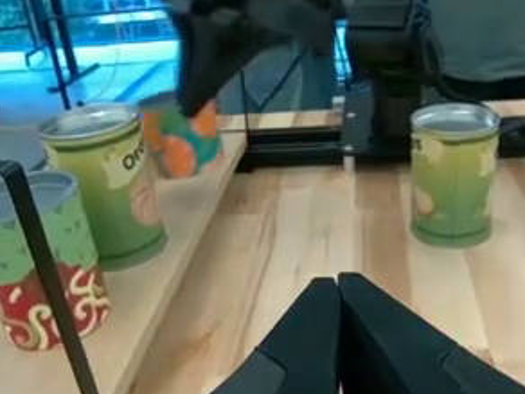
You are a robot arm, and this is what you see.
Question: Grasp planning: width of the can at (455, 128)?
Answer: about 6.1 cm

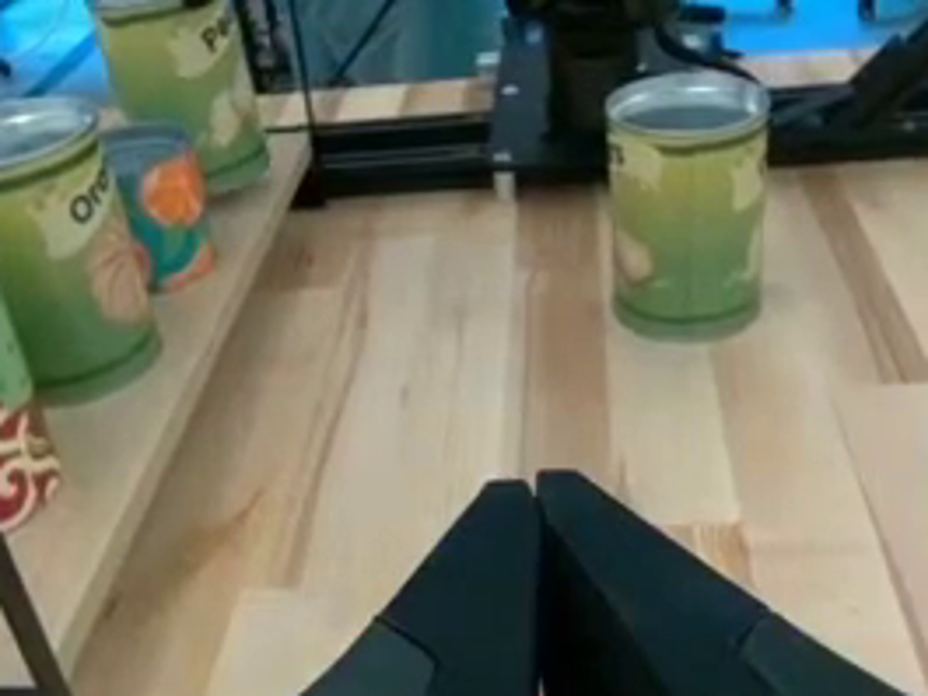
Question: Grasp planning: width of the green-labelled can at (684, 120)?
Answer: about 6.3 cm

